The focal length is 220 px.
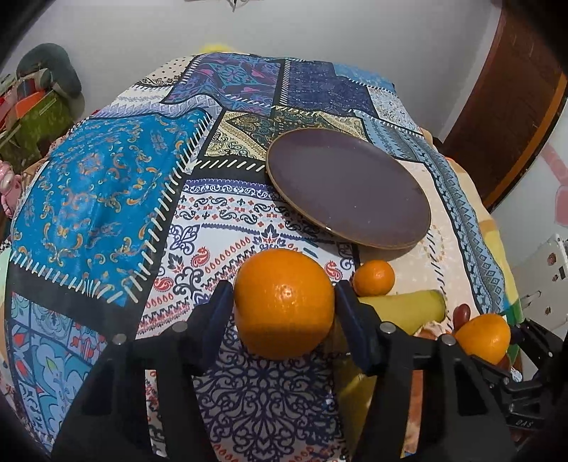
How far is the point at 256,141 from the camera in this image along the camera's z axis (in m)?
0.252

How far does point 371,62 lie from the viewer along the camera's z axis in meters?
1.024

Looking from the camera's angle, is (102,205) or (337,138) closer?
(102,205)

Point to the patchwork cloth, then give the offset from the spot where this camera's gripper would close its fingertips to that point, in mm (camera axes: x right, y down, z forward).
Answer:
(107, 199), offset (-165, -62, 22)

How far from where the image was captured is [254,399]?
0.104 metres

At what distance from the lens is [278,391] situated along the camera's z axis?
4.37 inches

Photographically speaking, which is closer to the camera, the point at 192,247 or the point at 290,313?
the point at 290,313

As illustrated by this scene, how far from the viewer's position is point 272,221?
0.186 metres

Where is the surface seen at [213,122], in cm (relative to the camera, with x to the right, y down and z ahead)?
(-9.5, -14.2, 25.8)

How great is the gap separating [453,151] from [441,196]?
6.512 feet

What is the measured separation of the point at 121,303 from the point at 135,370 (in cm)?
8.4

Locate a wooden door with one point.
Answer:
(515, 89)

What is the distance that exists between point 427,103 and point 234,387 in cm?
209.6

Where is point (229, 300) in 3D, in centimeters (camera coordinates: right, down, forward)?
(-2.8, 3.6, 10.4)

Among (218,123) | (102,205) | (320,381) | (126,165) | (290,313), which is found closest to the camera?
(290,313)

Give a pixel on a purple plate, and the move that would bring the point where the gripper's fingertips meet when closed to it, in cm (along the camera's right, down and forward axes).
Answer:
(348, 188), offset (6.9, -7.8, 9.4)

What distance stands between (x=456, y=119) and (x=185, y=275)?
2.358 metres

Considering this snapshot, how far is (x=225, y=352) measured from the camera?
0.398 feet

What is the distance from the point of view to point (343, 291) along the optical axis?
0.337ft

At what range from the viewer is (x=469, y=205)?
264mm
